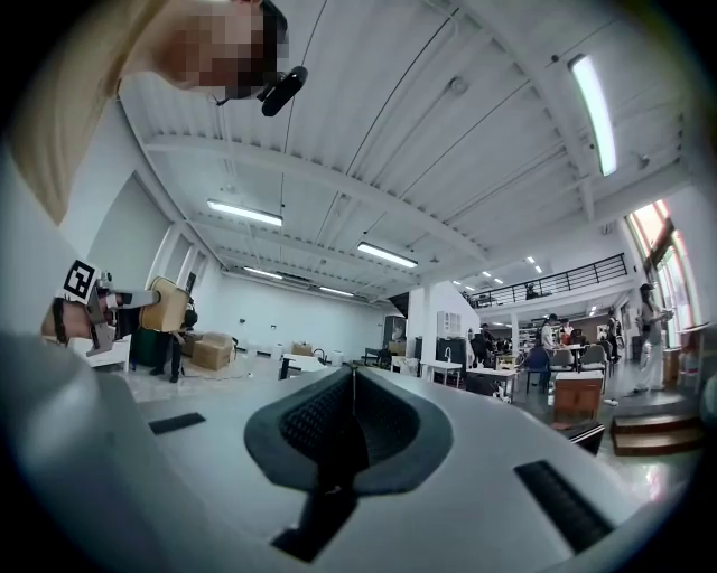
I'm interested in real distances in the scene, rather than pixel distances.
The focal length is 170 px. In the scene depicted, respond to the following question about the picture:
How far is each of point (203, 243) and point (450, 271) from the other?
246.45 inches

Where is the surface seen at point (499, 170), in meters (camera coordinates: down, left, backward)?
(-1.224, -1.535, -1.309)

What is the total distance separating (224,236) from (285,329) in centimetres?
307.2

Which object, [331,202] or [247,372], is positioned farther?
[247,372]

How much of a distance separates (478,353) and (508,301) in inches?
123.90

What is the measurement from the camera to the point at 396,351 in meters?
4.500

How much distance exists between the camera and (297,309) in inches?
198.49

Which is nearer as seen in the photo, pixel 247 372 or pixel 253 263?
pixel 247 372

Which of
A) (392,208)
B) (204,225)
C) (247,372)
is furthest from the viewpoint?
(247,372)

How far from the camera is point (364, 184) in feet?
6.146

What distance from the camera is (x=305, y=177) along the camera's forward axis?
65.91 inches

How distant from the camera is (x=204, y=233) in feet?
10.807

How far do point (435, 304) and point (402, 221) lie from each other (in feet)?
7.963

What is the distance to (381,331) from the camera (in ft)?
17.588

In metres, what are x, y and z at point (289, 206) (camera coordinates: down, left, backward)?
(-1.210, 1.039, -2.422)

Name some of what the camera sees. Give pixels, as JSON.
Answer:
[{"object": "container", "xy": [169, 303]}]

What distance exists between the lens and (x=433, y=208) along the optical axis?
2103 millimetres

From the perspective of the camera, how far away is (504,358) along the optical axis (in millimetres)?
2341
